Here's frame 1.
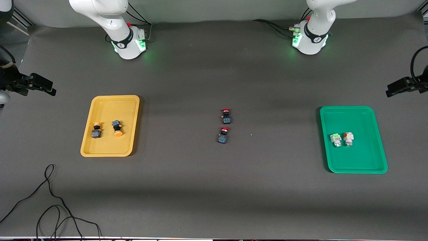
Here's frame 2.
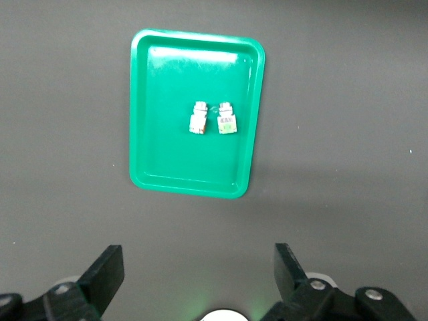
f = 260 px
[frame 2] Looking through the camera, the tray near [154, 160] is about 60 cm away.
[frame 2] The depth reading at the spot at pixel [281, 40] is 51 cm.
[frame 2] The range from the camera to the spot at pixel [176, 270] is 67 cm.
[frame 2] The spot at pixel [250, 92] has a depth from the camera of 53 cm.
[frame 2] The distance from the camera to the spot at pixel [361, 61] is 51 cm.
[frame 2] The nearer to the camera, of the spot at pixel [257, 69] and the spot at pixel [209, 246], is the spot at pixel [257, 69].
